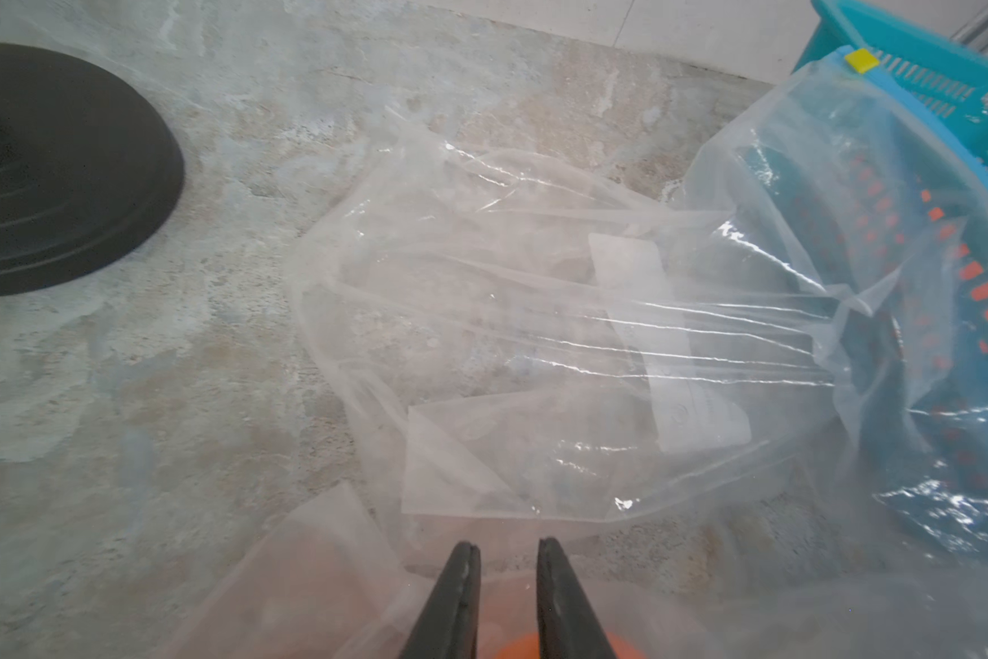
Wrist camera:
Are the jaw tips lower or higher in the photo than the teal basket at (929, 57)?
Lower
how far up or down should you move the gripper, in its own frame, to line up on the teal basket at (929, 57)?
Up by 13.1 centimetres
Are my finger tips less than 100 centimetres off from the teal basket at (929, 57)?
Yes
